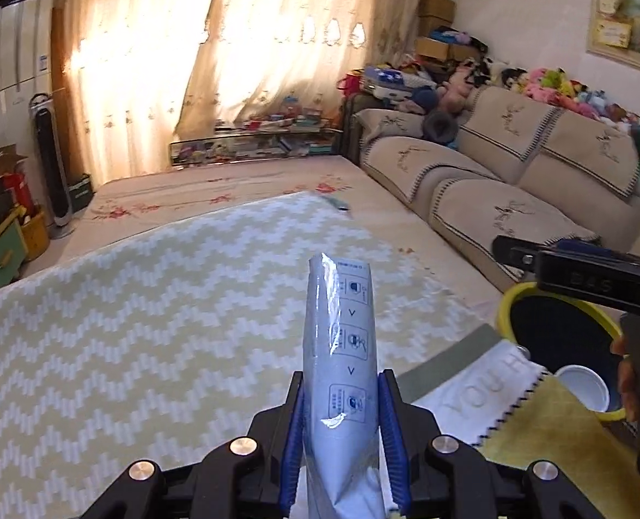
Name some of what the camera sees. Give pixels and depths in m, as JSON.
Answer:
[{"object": "yellow-rimmed trash bin", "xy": [558, 319], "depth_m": 0.398}, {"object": "white cup", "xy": [583, 386], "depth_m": 0.340}]

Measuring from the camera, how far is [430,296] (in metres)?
0.28

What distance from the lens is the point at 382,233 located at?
4.825 feet

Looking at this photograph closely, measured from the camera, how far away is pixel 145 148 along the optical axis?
227.8cm

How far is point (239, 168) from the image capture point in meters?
2.13

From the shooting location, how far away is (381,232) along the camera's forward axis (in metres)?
1.47

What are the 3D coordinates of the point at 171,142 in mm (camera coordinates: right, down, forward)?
(-1155, -944, 2336)

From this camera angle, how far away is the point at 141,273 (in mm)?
273

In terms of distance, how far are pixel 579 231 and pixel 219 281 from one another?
1398 millimetres

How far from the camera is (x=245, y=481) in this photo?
0.207ft

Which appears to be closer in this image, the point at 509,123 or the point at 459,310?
the point at 459,310

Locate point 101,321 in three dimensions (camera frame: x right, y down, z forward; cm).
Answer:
(-18.4, 4.5, 23.3)

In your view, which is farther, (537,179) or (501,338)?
(537,179)

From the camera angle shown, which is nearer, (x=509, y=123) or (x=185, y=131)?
(x=509, y=123)

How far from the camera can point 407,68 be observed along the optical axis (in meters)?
2.35

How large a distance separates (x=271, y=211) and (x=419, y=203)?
4.488 ft

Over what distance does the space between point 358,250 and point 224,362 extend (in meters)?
0.17
